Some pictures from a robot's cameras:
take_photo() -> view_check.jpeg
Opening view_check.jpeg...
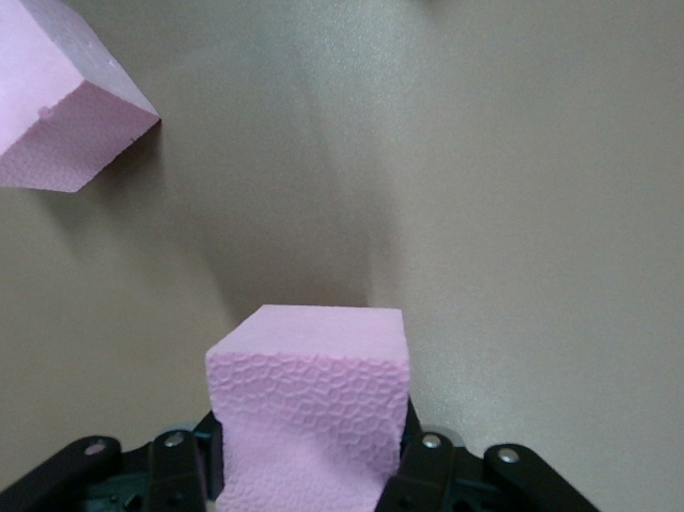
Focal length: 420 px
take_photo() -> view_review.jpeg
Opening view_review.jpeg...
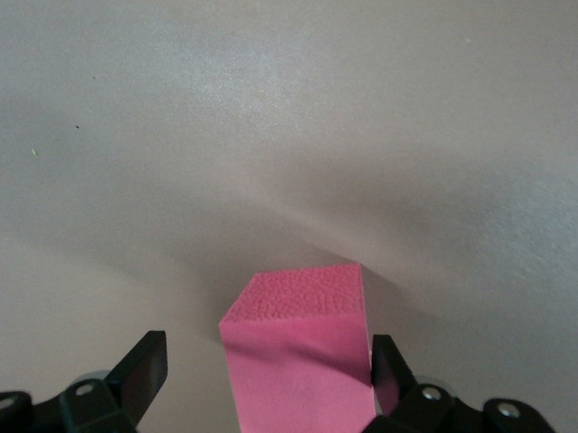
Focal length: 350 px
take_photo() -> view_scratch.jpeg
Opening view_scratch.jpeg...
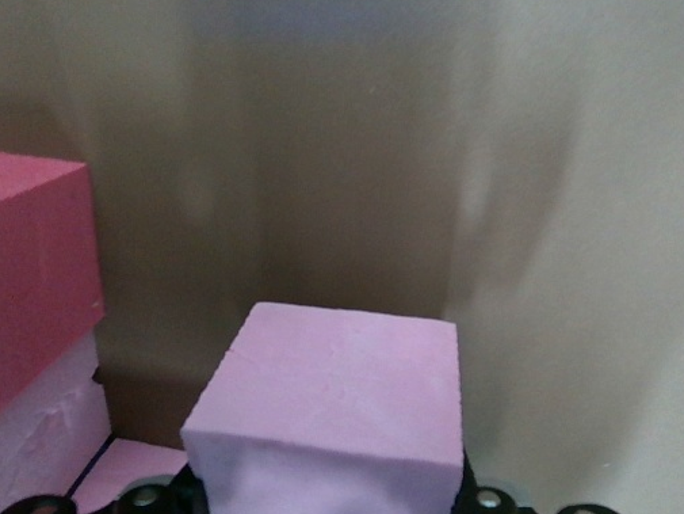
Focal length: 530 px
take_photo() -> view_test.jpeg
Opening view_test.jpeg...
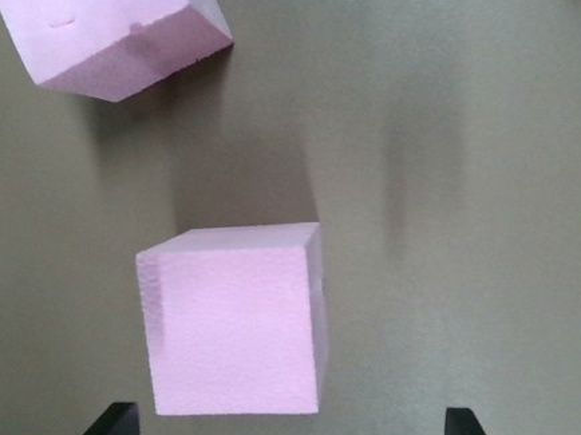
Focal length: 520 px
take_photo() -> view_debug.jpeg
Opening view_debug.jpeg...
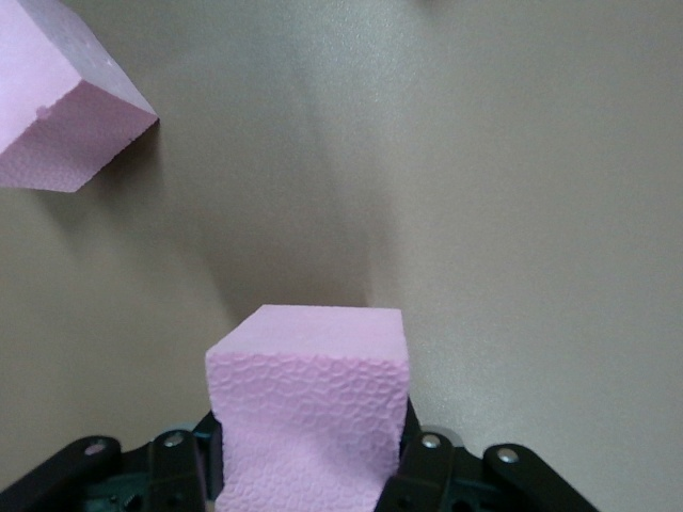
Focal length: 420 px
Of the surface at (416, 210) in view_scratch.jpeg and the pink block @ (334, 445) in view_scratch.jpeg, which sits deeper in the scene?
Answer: surface at (416, 210) in view_scratch.jpeg
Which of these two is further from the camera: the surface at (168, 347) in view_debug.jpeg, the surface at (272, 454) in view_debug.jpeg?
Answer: surface at (168, 347) in view_debug.jpeg
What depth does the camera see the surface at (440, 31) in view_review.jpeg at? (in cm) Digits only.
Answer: 16
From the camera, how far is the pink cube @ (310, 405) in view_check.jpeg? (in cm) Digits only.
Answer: 12
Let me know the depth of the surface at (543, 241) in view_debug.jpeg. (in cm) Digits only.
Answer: 20
